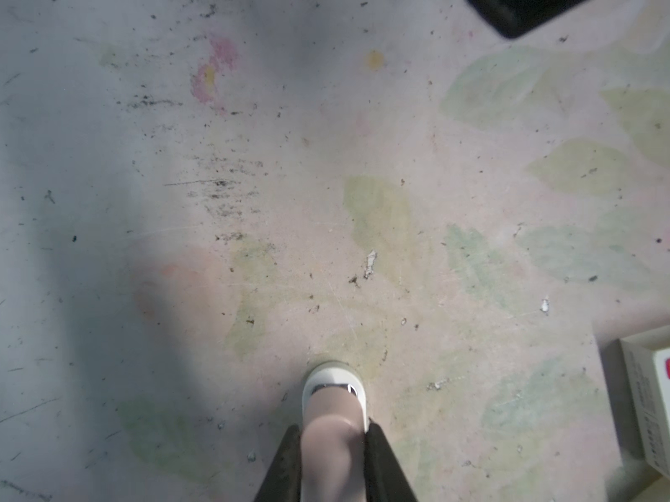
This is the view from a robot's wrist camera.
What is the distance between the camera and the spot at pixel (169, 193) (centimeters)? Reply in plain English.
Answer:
Somewhere near 12.3 cm.
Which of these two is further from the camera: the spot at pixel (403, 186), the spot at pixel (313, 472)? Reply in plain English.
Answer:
The spot at pixel (403, 186), it's more distant.
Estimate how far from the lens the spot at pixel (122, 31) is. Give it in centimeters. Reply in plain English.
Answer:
It's about 12.4 cm away.
